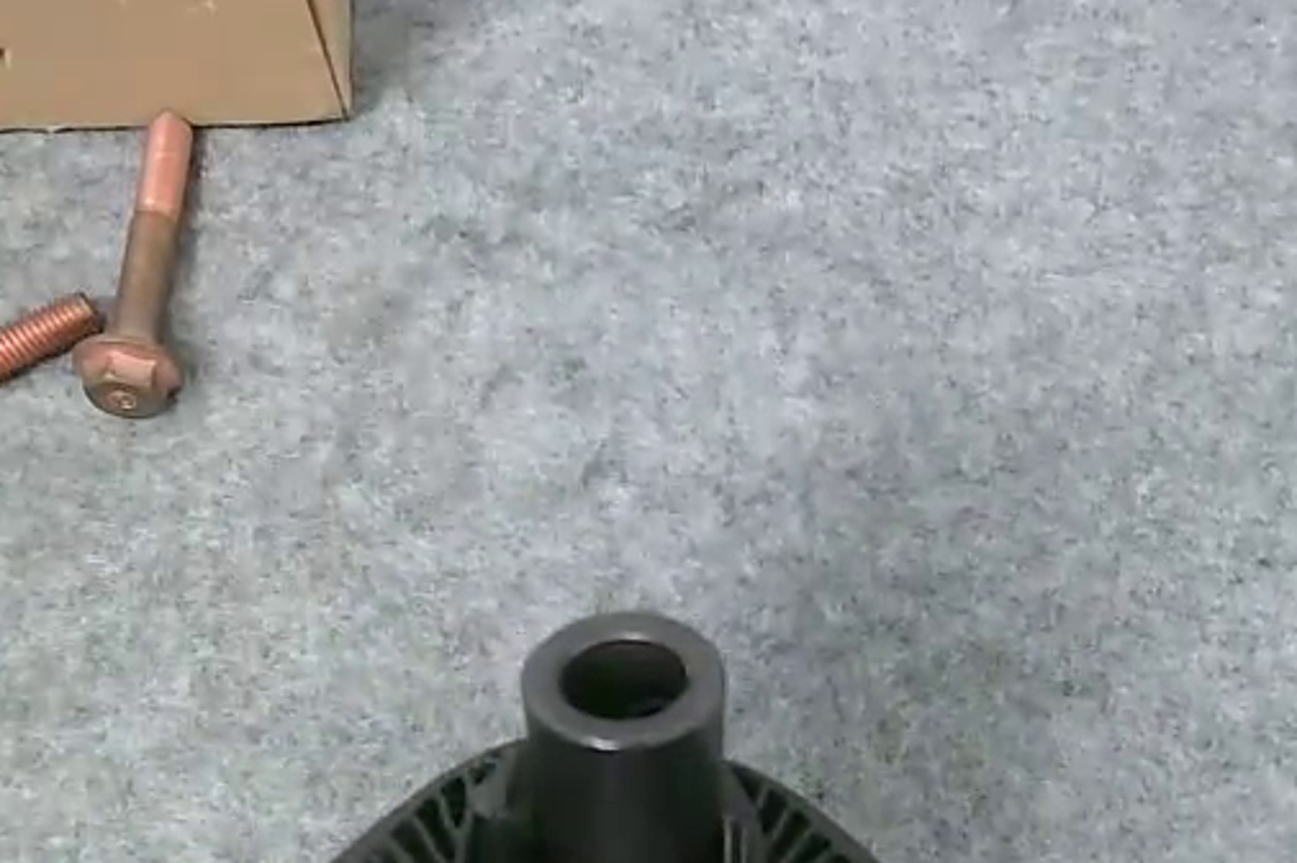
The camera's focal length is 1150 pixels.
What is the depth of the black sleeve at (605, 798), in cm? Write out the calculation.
Actual size ≈ 2.3 cm
Endpoints: (504, 797), (722, 801)
Apparent size = √((722 − 504)² + (801 − 797)²) = 218 px
Distance = focal length × actual size / apparent size = 1150 × 2.3 / 218 = 12.1 cm
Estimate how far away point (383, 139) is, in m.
0.274
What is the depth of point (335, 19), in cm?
24.9
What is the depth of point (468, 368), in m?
0.256
